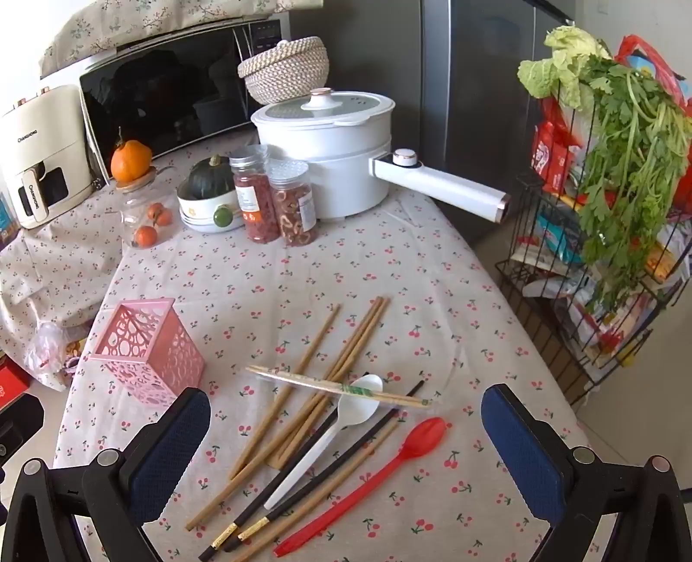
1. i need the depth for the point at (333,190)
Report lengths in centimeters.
Looks like 48 cm.
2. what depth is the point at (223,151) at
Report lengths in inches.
Estimated at 27 in.
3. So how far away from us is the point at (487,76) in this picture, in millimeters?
Maybe 570 mm.
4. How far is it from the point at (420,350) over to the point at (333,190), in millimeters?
~279 mm
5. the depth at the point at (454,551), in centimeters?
The point at (454,551) sits about 18 cm away.
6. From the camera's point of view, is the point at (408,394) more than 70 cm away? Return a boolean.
False
